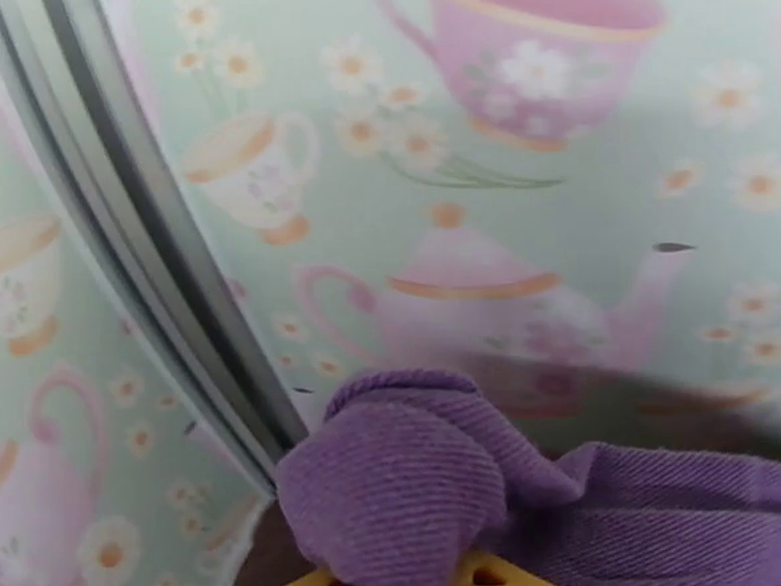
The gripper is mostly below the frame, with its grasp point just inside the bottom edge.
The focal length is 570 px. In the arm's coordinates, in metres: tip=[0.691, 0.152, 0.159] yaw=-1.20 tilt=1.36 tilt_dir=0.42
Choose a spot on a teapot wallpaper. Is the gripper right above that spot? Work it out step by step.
Teapot wallpaper: pixel (556, 132)
Going straight down, the gripper lands at: (440, 561)
Offset right in the image ≈ 0.036 m
Offset up in the image ≈ 0.086 m
Image right, in the arm's axes = (cos(yaw), sin(yaw)) = (cos(-1.20), sin(-1.20)) = (0.362, -0.932)
Image up, in the arm's axes = (-sin(yaw), cos(yaw)) = (0.932, 0.362)
Move = offset right × image right + offset up × image up = 0.036 × (0.362, -0.932) + 0.086 × (0.932, 0.362) = (0.093, -0.002) m
New position = tip + move = (0.691, 0.152) + (0.093, -0.002) = (0.784, 0.150) m
Distance to move = √(0.093² + (-0.002)²) = 0.093 m
Lined up (within 0.02 m)? 0.093 ≥ 0.02, so no
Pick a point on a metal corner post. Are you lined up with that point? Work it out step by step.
Metal corner post: pixel (104, 212)
Going straight down, the gripper lands at: (440, 561)
Offset right in the image ≈ -0.116 m
Offset up in the image ≈ 0.114 m
Image right, in the arm's axes = (cos(yaw), sin(yaw)) = (cos(-1.20), sin(-1.20)) = (0.362, -0.932)
Image up, in the arm's axes = (-sin(yaw), cos(yaw)) = (0.932, 0.362)
Move = offset right × image right + offset up × image up = -0.116 × (0.362, -0.932) + 0.114 × (0.932, 0.362) = (0.064, 0.149) m
New position = tip + move = (0.691, 0.152) + (0.064, 0.149) = (0.755, 0.301) m
Distance to move = √(0.064² + 0.149²) = 0.162 m
Lined up (within 0.02 m)? 0.162 ≥ 0.02, so no
